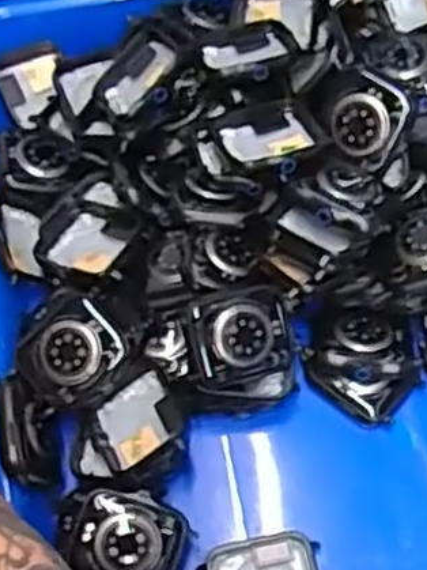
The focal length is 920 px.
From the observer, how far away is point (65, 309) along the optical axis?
37.6cm

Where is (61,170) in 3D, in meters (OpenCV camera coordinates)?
(-0.068, -0.050, 0.428)

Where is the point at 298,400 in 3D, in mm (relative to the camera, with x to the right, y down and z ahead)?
(37, 50, 389)

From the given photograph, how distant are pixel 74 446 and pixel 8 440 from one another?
0.031 meters

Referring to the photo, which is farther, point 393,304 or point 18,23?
point 18,23

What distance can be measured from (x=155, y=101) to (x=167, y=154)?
23mm

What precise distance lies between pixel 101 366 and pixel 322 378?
0.093 meters

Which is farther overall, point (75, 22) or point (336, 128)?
point (75, 22)

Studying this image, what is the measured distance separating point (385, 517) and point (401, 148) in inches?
6.04

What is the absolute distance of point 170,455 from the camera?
36.5cm

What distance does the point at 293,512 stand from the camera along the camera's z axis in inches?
14.74

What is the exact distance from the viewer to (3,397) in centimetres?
36.2

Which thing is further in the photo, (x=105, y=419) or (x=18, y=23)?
(x=18, y=23)

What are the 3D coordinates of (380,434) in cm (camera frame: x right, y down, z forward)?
(7.1, 6.4, 38.2)

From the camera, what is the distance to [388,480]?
37.5cm

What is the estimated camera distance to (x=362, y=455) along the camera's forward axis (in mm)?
381

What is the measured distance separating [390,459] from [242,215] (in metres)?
0.120

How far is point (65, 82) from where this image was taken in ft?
1.453

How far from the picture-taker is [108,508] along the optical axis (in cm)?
34.5

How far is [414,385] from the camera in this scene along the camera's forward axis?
0.385m

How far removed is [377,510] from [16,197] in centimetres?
21.1
